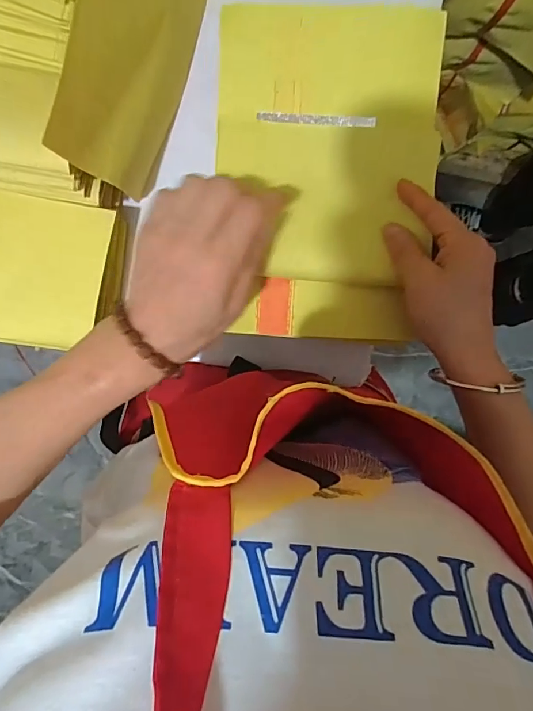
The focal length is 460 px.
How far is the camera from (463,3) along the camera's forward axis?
0.584m

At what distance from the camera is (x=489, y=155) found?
1.161 m

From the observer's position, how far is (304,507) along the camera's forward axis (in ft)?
0.626

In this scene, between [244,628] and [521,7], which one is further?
[521,7]

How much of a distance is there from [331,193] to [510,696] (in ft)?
0.968

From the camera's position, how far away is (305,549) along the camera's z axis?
17.5 centimetres

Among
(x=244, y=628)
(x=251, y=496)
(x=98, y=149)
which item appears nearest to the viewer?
(x=244, y=628)

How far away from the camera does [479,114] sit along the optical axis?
0.846 meters

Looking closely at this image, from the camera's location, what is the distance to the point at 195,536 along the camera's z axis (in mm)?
172

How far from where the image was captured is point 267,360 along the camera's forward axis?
0.421 metres

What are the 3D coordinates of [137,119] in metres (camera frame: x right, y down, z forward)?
(-0.094, -0.173, 0.326)

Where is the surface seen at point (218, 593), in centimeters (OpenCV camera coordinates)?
(-1.7, 8.2, 16.1)

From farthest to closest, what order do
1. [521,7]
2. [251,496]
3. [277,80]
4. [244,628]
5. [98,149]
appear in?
[521,7]
[277,80]
[98,149]
[251,496]
[244,628]

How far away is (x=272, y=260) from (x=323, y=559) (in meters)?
0.214

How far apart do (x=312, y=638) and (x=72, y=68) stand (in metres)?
0.294

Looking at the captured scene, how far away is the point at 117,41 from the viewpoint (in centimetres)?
27.3

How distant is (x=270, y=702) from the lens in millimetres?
147

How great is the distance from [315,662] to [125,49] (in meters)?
0.340

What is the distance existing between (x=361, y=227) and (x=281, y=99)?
0.113 metres

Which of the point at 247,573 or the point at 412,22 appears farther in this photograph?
the point at 412,22

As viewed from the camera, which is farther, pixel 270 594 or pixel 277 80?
pixel 277 80

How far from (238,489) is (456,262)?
210 millimetres

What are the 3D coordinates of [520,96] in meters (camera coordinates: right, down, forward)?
(0.458, -0.469, 0.830)
